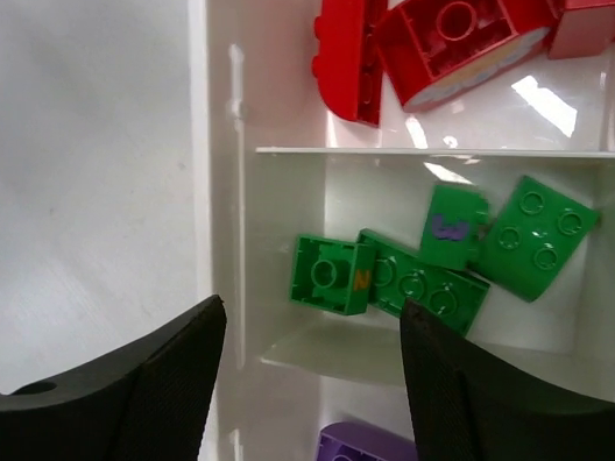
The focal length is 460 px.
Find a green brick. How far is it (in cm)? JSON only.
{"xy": [541, 227], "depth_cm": 17.8}
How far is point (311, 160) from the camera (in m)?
0.21
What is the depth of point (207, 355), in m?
0.13
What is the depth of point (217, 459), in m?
0.18
